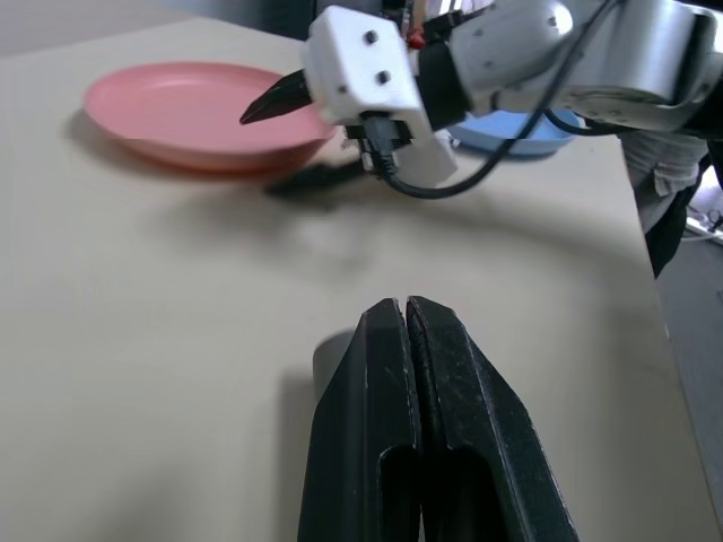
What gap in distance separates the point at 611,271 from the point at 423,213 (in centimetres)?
13.1

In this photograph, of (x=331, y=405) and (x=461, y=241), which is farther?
(x=461, y=241)

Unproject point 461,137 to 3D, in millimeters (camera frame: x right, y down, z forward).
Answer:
(90, -125, 410)

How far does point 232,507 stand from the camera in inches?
5.72

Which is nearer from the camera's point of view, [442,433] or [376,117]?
[442,433]

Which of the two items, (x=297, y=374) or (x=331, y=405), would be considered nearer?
(x=331, y=405)

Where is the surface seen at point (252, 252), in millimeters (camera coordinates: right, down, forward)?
(-62, -12, 250)

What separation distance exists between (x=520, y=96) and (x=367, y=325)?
222 millimetres

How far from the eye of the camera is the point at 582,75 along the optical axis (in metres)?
0.234

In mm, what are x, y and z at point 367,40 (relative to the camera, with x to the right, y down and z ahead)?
(2, -112, 213)

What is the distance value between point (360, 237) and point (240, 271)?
0.079 m

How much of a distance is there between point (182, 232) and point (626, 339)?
0.837 feet

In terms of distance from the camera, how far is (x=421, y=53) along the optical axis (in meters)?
0.256

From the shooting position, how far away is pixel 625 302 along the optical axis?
27.3cm

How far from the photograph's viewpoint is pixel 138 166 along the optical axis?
0.990 ft

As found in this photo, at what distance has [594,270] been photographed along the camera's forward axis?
29.5 cm

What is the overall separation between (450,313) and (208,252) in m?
0.191

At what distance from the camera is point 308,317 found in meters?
0.217

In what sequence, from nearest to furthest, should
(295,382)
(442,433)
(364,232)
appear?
(442,433) < (295,382) < (364,232)

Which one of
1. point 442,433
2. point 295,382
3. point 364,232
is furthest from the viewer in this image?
point 364,232

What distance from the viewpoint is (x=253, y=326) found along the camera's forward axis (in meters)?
0.206

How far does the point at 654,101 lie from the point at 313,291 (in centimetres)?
20.5

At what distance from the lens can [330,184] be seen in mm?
318
